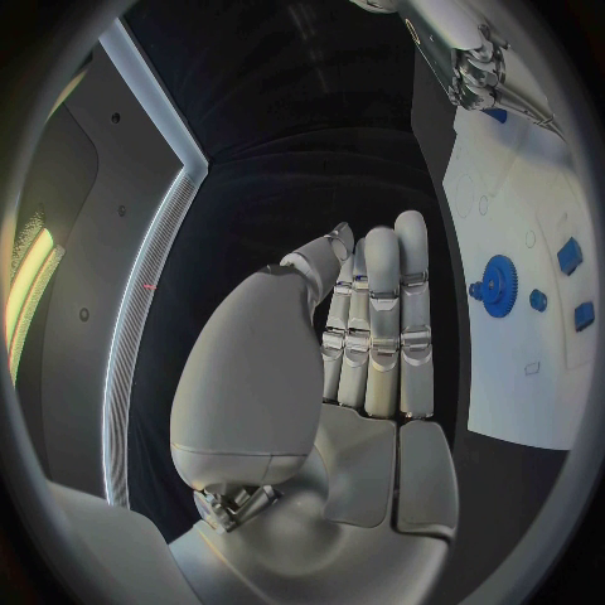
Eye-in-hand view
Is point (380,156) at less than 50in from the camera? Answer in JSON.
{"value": true}
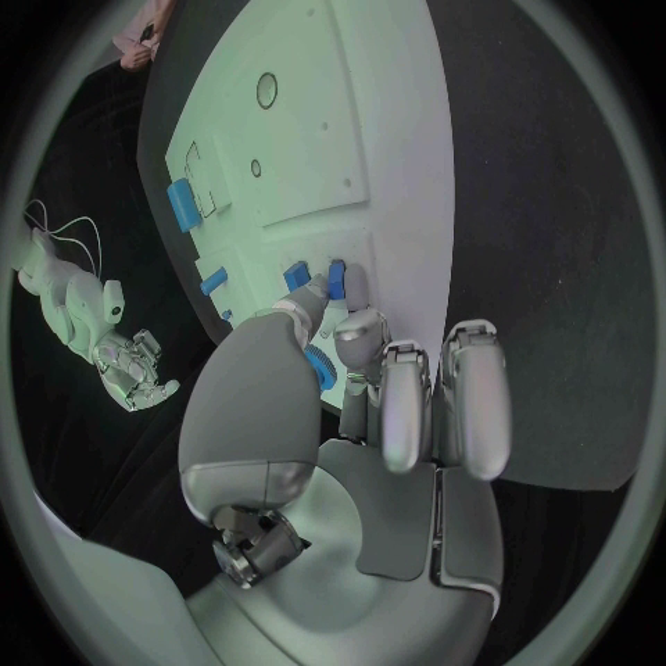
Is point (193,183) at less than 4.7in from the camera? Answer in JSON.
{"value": false}
